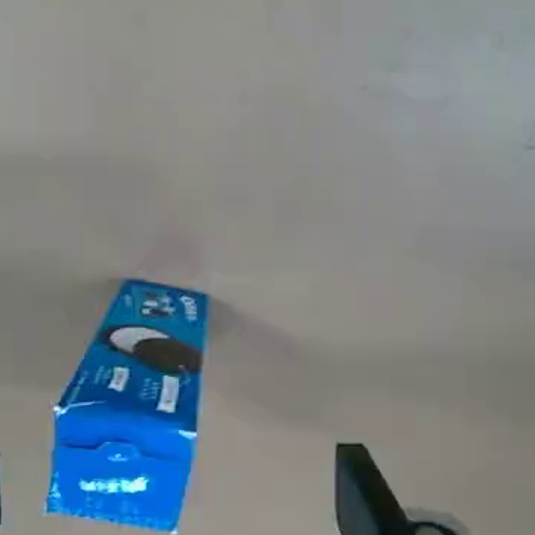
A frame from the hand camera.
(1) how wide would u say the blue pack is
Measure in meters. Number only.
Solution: 0.060
